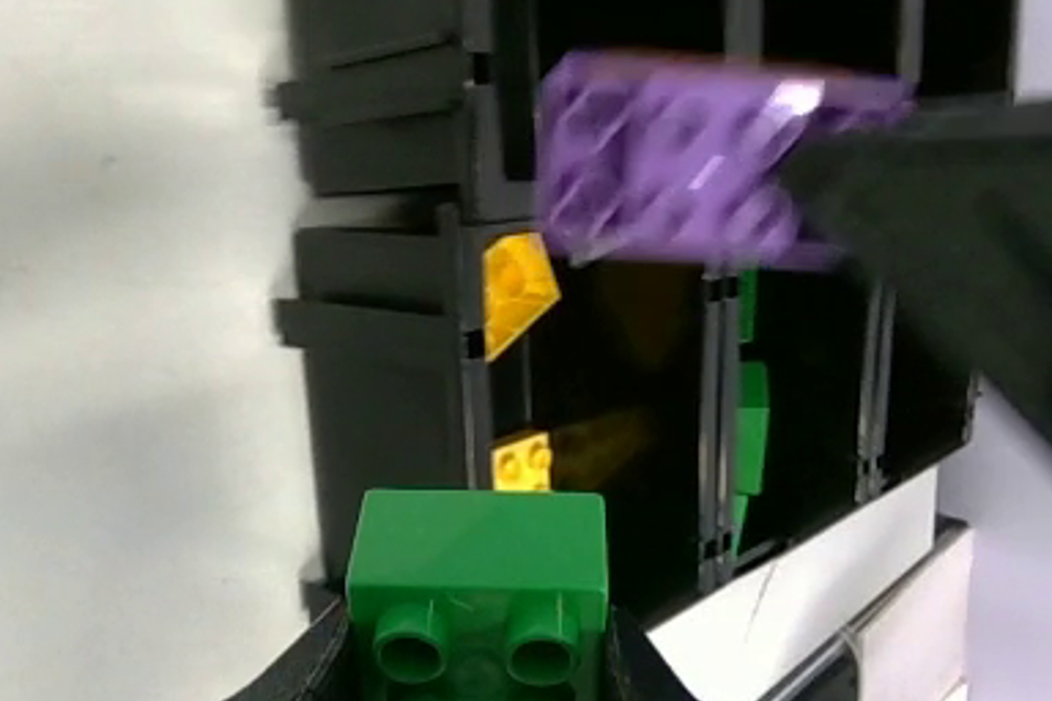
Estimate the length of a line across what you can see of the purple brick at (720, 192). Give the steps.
True size: about 3.6 cm
Endpoints: (718, 266), (726, 61)
Size in pixels = sqrt((726 - 718)^2 + (266 - 61)^2) = 205 px
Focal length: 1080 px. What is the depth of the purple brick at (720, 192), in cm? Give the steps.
Distance = focal length * true size / size in pixels = 1080 * 3.6 / 205 = 19.0 cm
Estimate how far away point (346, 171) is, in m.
0.29
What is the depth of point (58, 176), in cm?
25.9
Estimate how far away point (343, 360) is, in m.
0.30
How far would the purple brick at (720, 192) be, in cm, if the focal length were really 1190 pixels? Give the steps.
Distance = focal length * true size / size in pixels = 1190 * 3.6 / 205 = 20.9 cm
